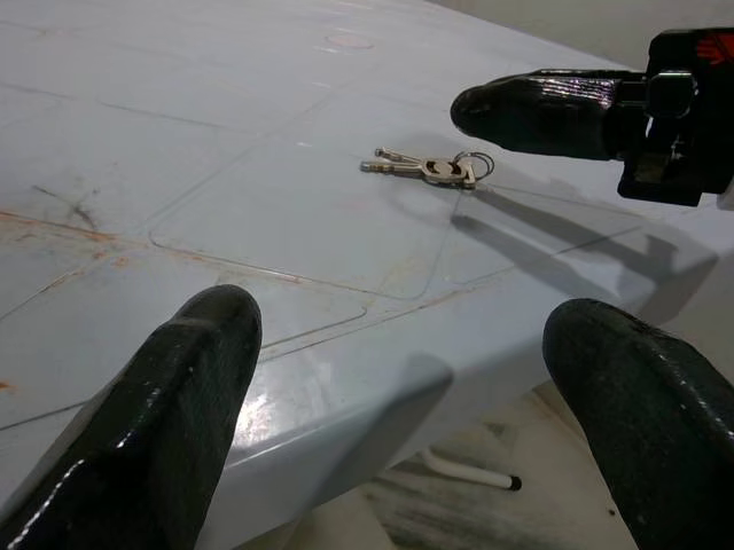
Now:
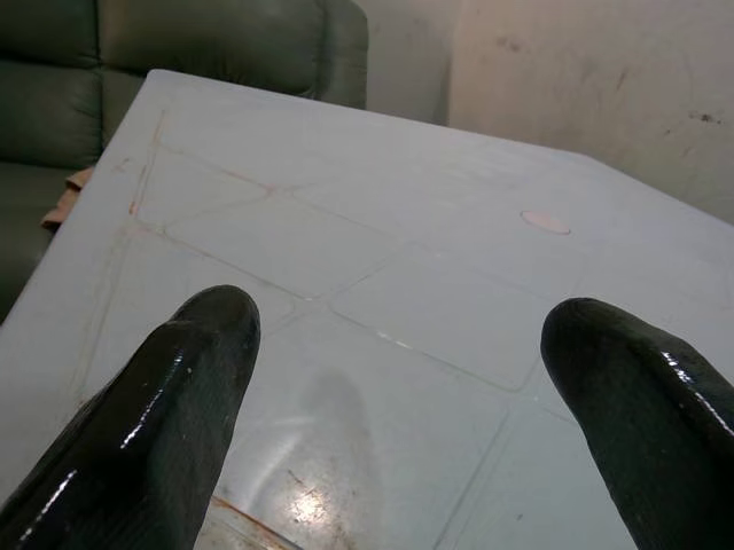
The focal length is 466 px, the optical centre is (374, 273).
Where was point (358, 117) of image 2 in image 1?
out of view
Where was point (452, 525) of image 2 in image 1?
[178, 187]
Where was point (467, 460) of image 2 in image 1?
[205, 159]
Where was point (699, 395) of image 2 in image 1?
on the gripper
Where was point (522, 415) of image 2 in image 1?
[267, 136]
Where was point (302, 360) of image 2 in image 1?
[57, 121]
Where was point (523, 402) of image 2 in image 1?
[272, 131]
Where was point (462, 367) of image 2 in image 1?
[221, 117]
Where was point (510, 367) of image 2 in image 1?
[269, 115]
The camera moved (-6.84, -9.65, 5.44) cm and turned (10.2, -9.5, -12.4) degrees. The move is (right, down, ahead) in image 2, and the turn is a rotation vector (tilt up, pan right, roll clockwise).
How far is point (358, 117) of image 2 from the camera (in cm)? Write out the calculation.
Same point in image 1: out of view, so can't triangulate
Estimated depth ≈ 67.0 cm
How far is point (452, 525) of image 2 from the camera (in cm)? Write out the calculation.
Same point in image 1: (178, 187)
Lens distortion: small
Without the rotation = (178, 187) rotated by (-10.2, 9.5, 12.4) degrees = (279, 244)
Shift in y = 244 − 525 = -281 px
Pixels from centre = 244 − 273 = -29 px
Depth = (focal length × move down − pixels from centre × move ahead) / shift = (466 × (-9.65) − (-29) × 5.44) / (-281) = (-4496.9 − (-157.76)) / (-281) = -4339.14 / (-281) = 15.4 cm
